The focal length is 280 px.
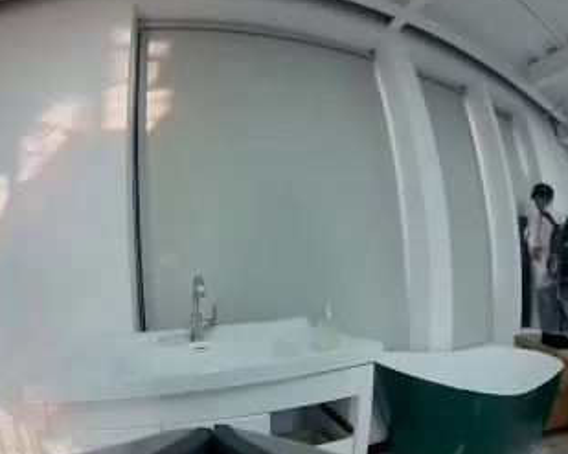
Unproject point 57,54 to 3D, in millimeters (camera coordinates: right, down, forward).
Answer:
(-1074, -972, 1077)

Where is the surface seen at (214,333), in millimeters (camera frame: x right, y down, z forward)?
(-277, 431, 1044)

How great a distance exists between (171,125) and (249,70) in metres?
0.611

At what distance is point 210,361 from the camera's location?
92.3 centimetres

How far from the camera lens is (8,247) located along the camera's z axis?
809 mm

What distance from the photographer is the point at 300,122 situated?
1667 mm

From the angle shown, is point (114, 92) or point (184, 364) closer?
point (184, 364)

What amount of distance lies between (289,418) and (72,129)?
1531 millimetres

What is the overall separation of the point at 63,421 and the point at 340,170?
173.1 cm

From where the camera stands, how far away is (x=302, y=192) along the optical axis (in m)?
1.557

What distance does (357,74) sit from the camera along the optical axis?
1977mm

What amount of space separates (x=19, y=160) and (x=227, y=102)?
109.1 centimetres

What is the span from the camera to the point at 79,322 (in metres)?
0.858

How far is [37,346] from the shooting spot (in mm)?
762

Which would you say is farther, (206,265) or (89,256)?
(206,265)

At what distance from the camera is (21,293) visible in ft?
2.588

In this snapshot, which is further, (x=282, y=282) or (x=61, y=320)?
(x=282, y=282)

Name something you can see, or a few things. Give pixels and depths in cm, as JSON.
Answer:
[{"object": "cup", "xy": [328, 329], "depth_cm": 82.8}]
